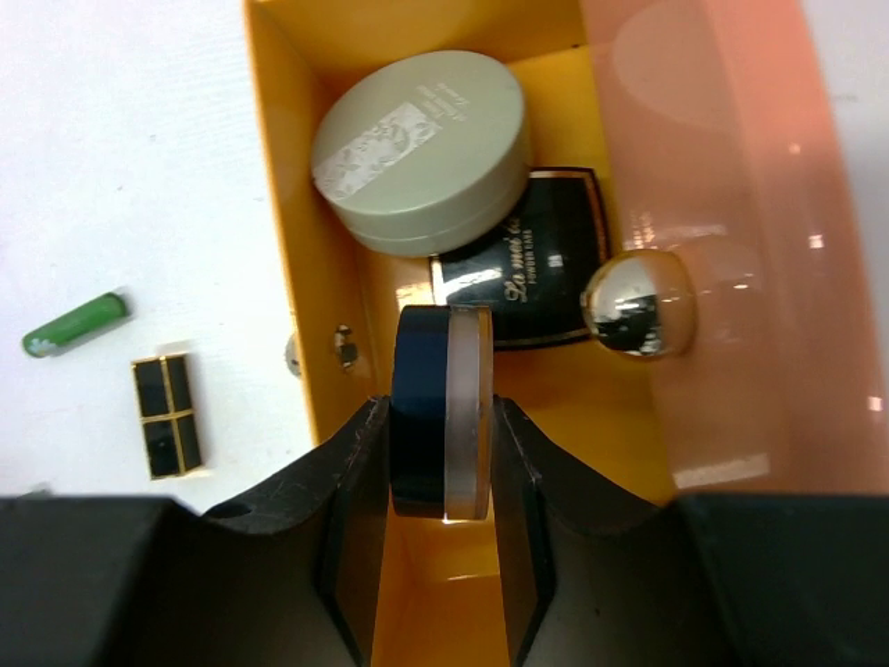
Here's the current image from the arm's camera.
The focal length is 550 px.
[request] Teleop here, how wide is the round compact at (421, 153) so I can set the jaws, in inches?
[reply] roughly 2.8 inches
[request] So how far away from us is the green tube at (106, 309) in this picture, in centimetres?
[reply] roughly 33.9 centimetres
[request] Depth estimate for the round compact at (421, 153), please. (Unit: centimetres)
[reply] roughly 17.9 centimetres
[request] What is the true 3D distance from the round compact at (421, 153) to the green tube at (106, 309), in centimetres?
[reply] roughly 26.1 centimetres
